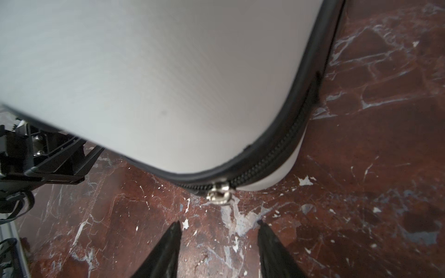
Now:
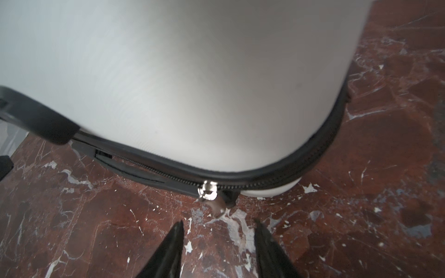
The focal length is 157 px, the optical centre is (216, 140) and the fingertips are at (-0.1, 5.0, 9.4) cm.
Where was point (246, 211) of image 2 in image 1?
[239, 197]
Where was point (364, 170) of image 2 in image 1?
[369, 166]
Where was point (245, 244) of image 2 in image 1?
[235, 227]
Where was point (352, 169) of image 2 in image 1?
[356, 164]
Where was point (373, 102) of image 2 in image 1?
[396, 88]
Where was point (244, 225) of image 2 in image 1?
[236, 211]
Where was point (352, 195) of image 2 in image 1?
[351, 191]
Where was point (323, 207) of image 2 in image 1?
[316, 202]
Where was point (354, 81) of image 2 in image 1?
[376, 63]
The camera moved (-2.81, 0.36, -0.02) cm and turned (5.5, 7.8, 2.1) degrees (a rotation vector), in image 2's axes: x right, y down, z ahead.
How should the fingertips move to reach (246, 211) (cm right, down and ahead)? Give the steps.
Match in image 1: (239, 197)
Lens distortion: small
Corrected for the turn = (239, 197) rotated by (-5.5, -7.8, -2.1) degrees = (220, 213)
Parallax in x = 220 - 246 = -26 px
Pixels from centre = 220 - 216 = 4 px
Depth = (focal length * move right - pixels from centre * move ahead) / parallax = (157 * (-2.81) - 4 * (-0.02)) / (-26) = (-441.17 - (-0.08)) / (-26) = -441.09 / (-26) = 17.0 cm
Right of the camera ≈ 3.2 cm
Down from the camera ≈ 7.2 cm
From the fingertips = (right, down, depth) - fingertips = (3.2, 7.2, 17.0) - (-0.1, 5.0, 9.4) = (3.3, 2.2, 7.6) cm
Is that point where the fingertips would close? no
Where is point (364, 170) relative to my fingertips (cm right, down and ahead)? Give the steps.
Match in image 1: (369, 166)
Lens distortion: small
Corrected for the turn = (369, 166) rotated by (-5.5, -7.8, -2.1) degrees = (335, 173)
Parallax in x = 335 - 364 = -29 px
Pixels from centre = 335 - 216 = 119 px
Depth = (focal length * move right - pixels from centre * move ahead) / parallax = (157 * (-2.81) - 119 * (-0.02)) / (-29) = (-441.17 - (-2.38)) / (-29) = -438.79 / (-29) = 15.1 cm
Right of the camera ≈ 14.3 cm
Down from the camera ≈ 2.7 cm
From the fingertips = (right, down, depth) - fingertips = (14.3, 2.7, 15.1) - (-0.1, 5.0, 9.4) = (14.4, -2.3, 5.7) cm
Is that point where the fingertips would close? no
